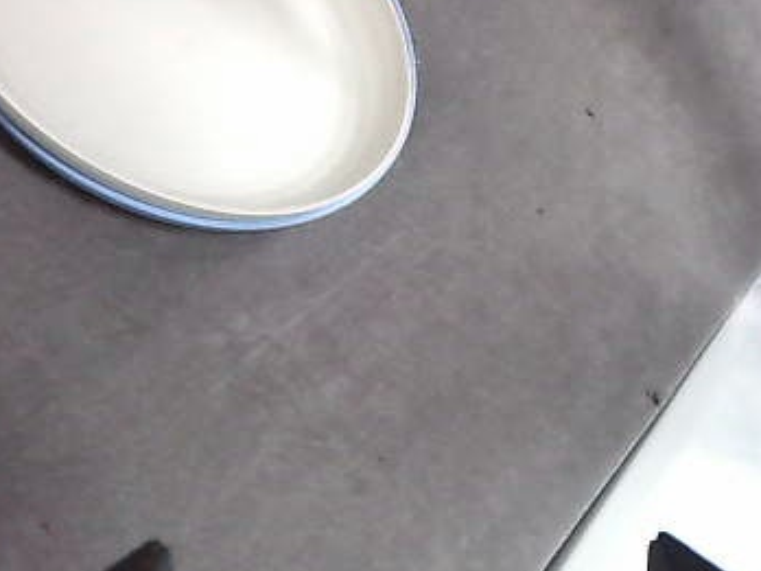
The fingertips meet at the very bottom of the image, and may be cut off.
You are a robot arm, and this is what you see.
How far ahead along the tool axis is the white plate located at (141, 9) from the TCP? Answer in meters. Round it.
0.33
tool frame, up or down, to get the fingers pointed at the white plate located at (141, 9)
up
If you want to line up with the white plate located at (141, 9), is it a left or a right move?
left
